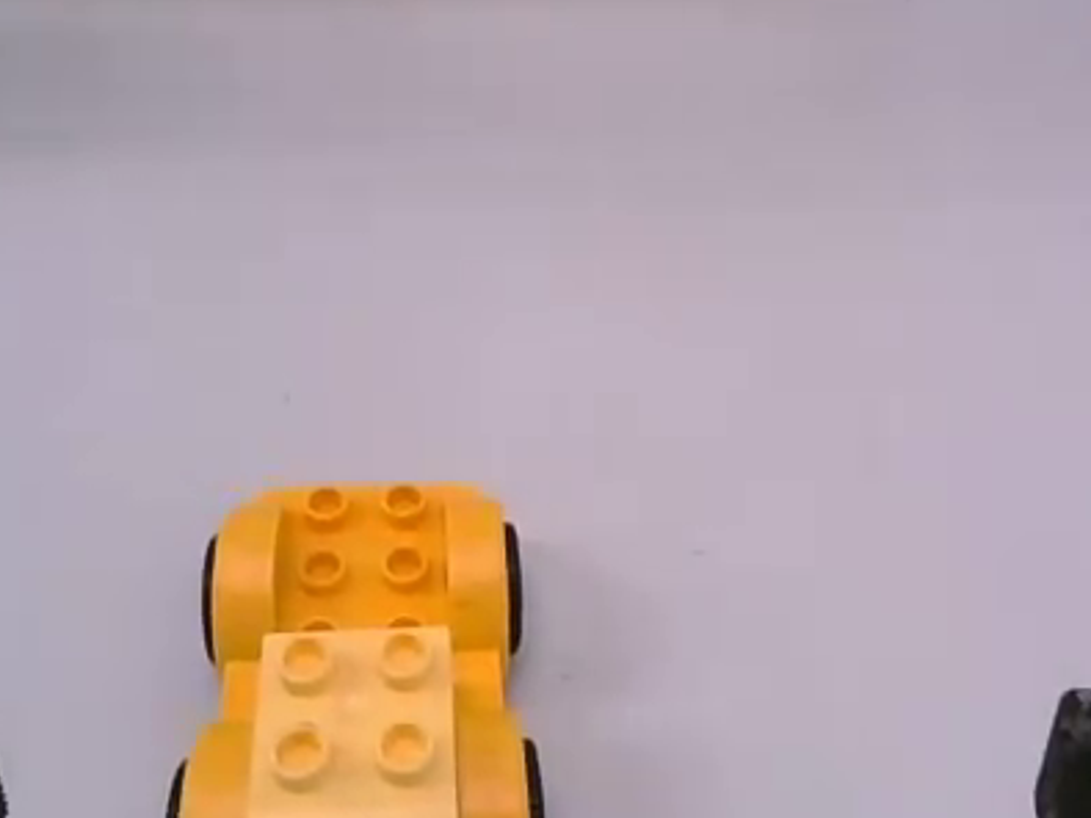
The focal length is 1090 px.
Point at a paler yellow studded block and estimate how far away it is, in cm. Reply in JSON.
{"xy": [354, 816], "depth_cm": 16.3}
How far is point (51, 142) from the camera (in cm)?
35.8
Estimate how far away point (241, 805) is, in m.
0.17
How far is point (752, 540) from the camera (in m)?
0.25
